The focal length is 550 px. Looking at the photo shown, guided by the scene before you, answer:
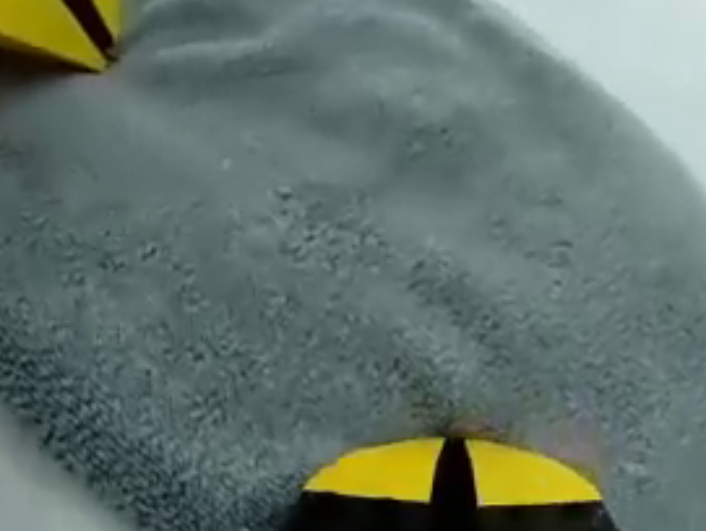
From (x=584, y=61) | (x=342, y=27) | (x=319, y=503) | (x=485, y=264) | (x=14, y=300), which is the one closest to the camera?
(x=319, y=503)

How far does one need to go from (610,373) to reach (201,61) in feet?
0.462

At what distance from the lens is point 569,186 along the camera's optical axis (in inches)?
5.94

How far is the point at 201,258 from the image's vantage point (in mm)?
126

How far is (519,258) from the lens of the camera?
138mm

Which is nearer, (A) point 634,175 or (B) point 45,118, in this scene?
(B) point 45,118

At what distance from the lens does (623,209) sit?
14.9 centimetres

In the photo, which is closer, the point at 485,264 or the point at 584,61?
the point at 485,264

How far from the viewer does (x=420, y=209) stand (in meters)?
0.140

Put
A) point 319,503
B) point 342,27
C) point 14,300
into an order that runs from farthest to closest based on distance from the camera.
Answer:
point 342,27
point 14,300
point 319,503

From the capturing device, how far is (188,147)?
0.137 m

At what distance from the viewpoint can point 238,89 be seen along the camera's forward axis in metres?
0.147

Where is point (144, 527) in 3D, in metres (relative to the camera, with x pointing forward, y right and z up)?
(0.103, -0.046, -0.057)

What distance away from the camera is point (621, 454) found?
0.394 ft

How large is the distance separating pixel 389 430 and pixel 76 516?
74 mm

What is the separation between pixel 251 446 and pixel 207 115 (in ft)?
0.280

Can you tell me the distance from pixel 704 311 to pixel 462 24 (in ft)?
0.401

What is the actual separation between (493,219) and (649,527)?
0.093 m

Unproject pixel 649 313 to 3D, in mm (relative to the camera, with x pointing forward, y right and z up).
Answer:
(137, 81, -16)

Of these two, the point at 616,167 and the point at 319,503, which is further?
the point at 616,167

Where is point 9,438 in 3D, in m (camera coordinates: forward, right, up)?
(0.103, -0.079, -0.042)

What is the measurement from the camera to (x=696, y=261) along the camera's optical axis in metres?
0.146
